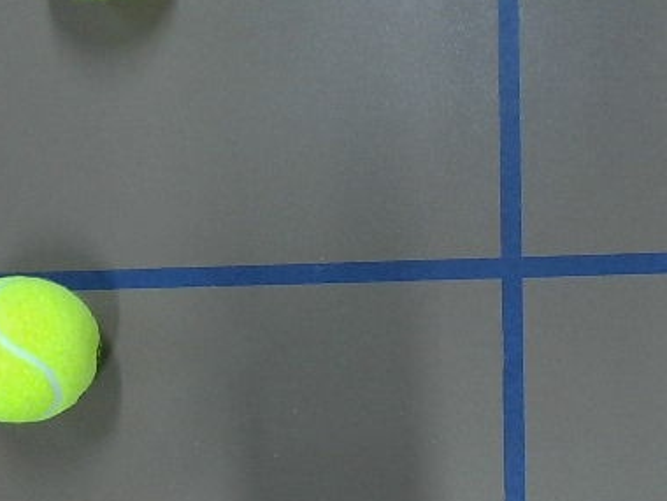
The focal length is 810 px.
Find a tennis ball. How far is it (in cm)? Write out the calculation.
Position in the image: (20, 340)
Edge pixels: (19, 276), (19, 421)
Size in the image = 421 - 276 = 145 px
Physical size ≈ 6.5 cm
Depth = focal length * physical size / size in the image = 810 * 6.5 / 145 = 36.3 cm
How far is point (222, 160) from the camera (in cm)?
40.7
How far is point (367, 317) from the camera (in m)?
0.398
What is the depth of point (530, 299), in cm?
39.0
